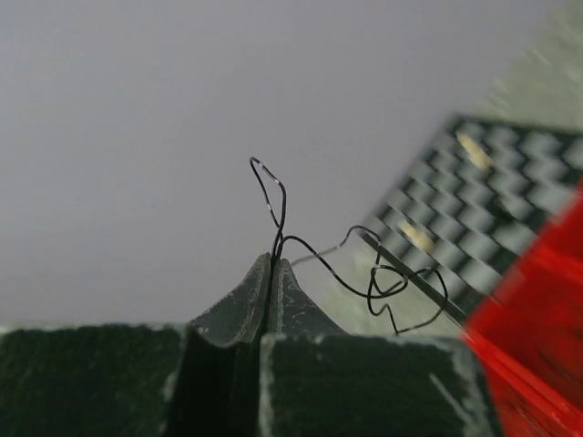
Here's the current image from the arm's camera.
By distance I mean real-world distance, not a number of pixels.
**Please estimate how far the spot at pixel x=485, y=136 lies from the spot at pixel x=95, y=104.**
I get 0.65 m.

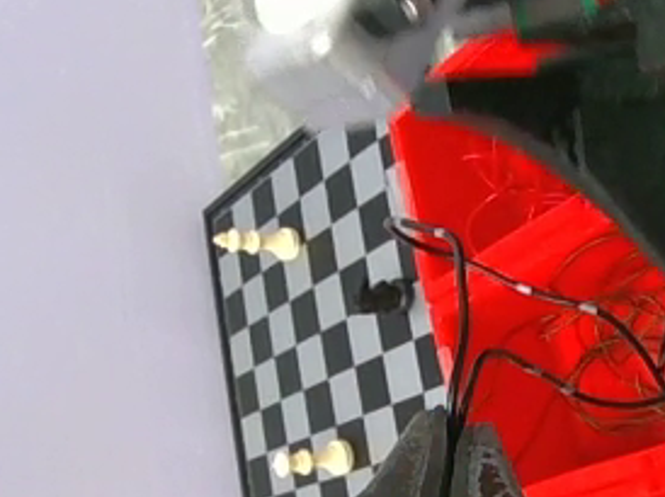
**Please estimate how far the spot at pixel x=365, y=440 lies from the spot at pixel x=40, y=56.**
I get 0.44 m.

